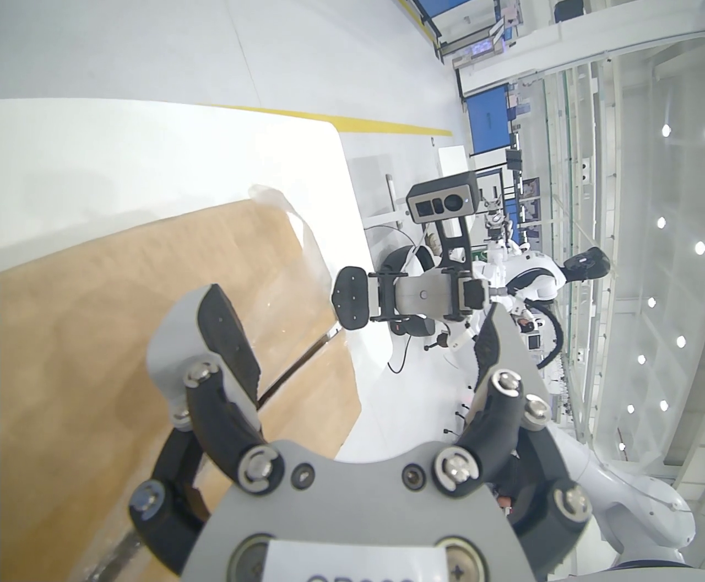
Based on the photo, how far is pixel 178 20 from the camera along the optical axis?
34.71 inches

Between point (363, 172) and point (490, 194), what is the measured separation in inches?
54.05

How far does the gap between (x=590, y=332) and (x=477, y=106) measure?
20.304 feet

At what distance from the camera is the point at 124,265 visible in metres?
0.120

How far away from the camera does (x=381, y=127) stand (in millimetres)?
2355

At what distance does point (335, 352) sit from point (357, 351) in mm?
358

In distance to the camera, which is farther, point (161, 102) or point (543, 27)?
point (543, 27)

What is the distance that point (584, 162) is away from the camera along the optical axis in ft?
18.772

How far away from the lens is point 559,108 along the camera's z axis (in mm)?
5615

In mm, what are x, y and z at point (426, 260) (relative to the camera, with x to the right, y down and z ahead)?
(546, -252, 2121)

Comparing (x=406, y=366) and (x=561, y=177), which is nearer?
(x=406, y=366)

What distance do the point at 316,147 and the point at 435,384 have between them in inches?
122.53

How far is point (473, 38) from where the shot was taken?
4.824m

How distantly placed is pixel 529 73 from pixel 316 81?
629.6cm

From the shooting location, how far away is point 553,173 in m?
6.149

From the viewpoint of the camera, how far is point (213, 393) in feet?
0.222

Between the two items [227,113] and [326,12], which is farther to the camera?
[326,12]

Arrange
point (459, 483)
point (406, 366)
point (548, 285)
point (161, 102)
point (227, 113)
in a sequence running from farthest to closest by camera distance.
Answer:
point (406, 366), point (548, 285), point (227, 113), point (161, 102), point (459, 483)

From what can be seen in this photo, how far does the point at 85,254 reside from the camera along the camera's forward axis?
109 millimetres

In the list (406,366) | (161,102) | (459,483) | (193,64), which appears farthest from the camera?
(406,366)

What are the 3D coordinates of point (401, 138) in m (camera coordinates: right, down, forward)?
(0.451, -1.625, 2.746)

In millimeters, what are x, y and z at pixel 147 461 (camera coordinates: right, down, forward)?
(-100, 80, 117)

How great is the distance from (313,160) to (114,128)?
1.018 ft
